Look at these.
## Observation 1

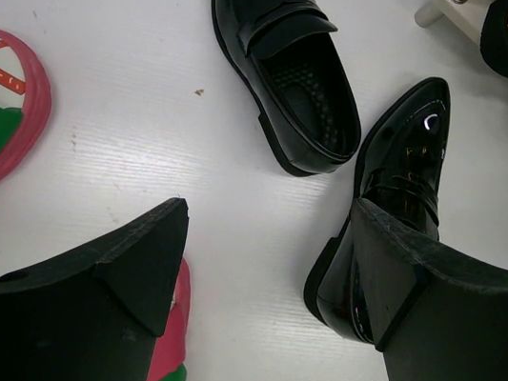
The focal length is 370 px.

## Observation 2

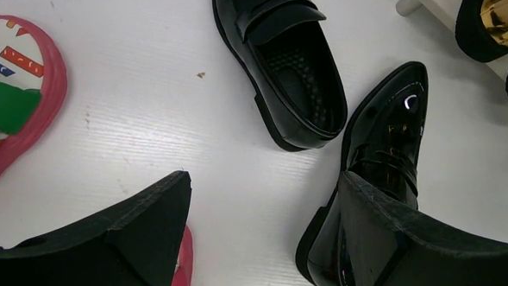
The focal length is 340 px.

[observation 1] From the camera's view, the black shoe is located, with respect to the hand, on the right.
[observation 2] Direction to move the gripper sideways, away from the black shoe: left.
